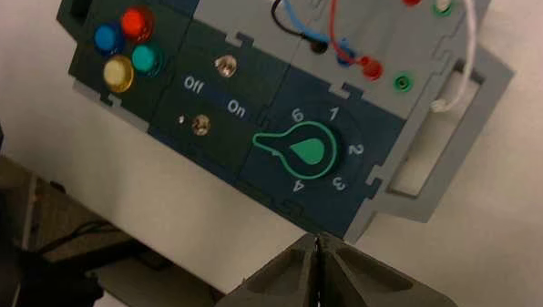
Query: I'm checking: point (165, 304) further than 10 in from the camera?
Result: Yes.
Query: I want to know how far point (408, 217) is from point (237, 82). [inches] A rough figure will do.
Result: 7 in.
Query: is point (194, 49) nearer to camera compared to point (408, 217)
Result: No.
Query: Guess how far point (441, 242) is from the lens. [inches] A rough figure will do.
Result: 13 in.
